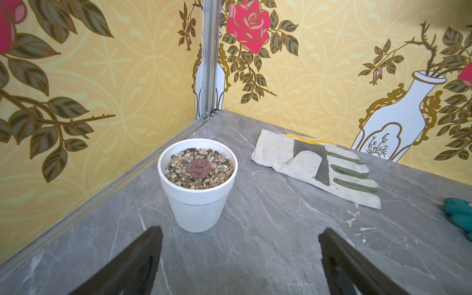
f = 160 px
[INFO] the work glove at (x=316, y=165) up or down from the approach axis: down
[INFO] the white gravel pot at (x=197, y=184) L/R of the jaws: left
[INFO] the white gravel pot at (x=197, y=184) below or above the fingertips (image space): above
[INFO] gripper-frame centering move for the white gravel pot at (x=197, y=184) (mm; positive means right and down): (-46, 35)
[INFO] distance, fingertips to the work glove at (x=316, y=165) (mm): 307
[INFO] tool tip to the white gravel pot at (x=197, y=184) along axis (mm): 85
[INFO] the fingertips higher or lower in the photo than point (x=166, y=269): higher
